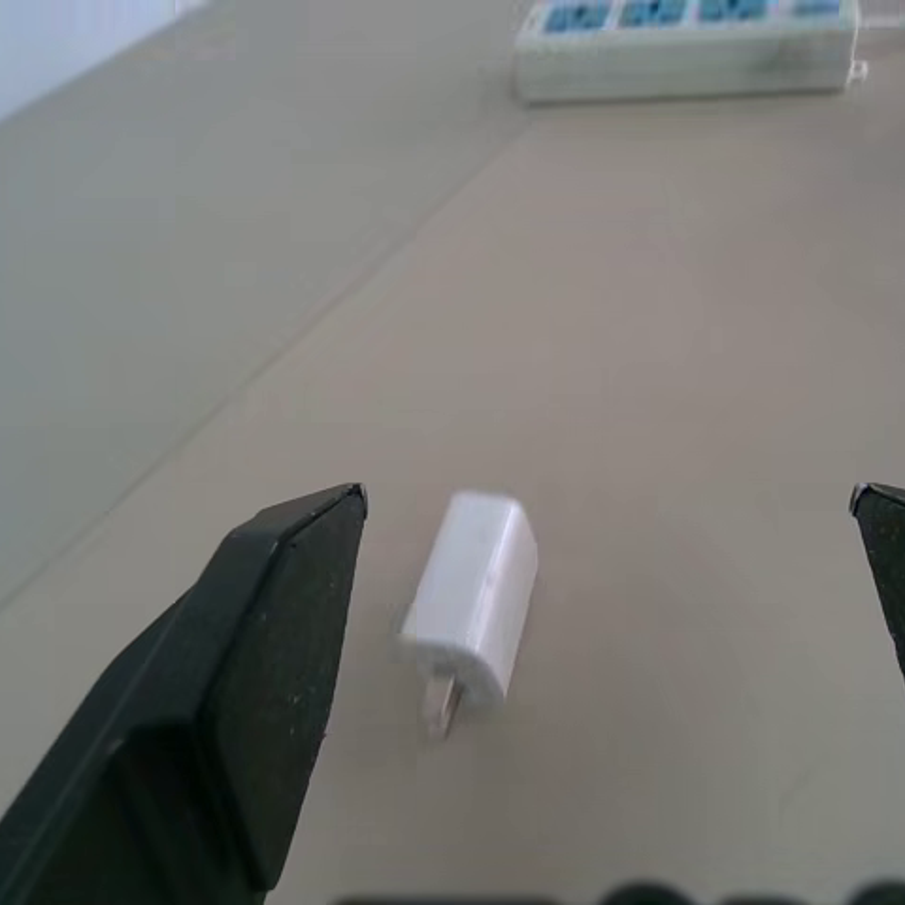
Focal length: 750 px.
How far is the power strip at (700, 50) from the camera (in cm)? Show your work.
True size: about 17.2 cm
Edge pixels: (517, 50), (853, 50)
Apparent size = 853 - 517 = 336 px
Depth = focal length * true size / apparent size = 750 * 17.2 / 336 = 38.4 cm
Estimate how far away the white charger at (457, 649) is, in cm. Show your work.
True size: about 6.5 cm
Edge pixels: (436, 736), (494, 496)
Apparent size = sqrt((494 - 436)^2 + (736 - 496)^2) = 247 px
Depth = focal length * true size / apparent size = 750 * 6.5 / 247 = 19.7 cm
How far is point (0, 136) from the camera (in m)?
0.535
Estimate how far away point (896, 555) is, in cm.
9.2
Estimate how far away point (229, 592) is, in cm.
6.8
